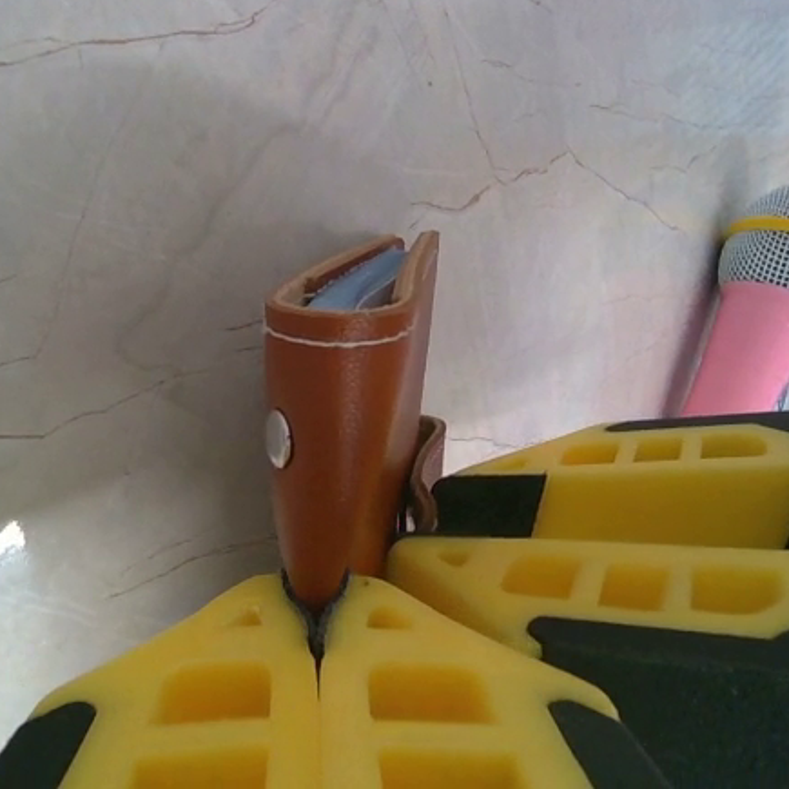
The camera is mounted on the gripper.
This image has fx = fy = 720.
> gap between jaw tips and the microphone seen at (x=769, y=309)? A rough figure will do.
The gap is 0.25 metres.
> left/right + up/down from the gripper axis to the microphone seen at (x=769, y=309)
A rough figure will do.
Move the gripper 0.17 metres to the right and 0.03 metres down.
